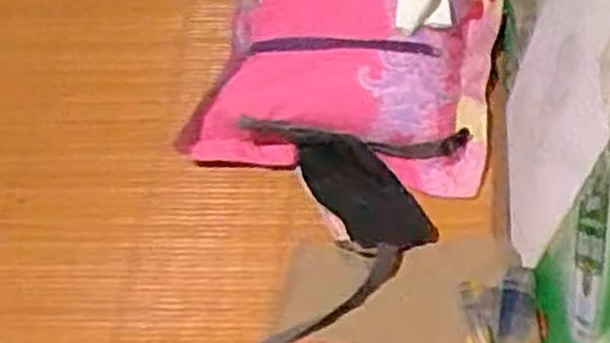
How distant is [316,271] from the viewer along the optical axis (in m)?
0.951

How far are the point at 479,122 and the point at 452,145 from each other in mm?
46

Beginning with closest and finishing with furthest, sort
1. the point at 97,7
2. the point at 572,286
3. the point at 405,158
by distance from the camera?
the point at 572,286 → the point at 405,158 → the point at 97,7

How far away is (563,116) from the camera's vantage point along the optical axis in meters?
0.869

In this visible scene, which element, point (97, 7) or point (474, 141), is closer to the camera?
point (474, 141)

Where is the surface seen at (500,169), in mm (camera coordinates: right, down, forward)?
(213, -1, 979)

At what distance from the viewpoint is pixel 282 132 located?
1025 millimetres

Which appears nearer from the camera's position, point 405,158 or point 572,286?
point 572,286

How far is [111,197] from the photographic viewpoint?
1.053 m

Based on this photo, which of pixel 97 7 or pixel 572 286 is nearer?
pixel 572 286

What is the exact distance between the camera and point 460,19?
3.360 ft

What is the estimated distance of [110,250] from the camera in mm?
1025

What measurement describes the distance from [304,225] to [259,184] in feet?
0.255

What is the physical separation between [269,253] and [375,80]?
218 mm

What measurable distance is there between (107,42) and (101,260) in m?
0.314

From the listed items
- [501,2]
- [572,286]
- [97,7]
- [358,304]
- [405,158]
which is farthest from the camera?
[97,7]

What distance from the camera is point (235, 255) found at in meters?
0.992

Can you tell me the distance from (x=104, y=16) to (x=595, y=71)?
67.0 centimetres

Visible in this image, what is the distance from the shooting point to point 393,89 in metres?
0.990

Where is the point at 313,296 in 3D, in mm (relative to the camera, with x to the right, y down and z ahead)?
(10, 126, 931)

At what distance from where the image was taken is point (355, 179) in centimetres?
100.7

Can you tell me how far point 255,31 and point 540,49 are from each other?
14.55 inches

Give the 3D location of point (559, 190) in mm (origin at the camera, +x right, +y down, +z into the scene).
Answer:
(256, 20, 896)
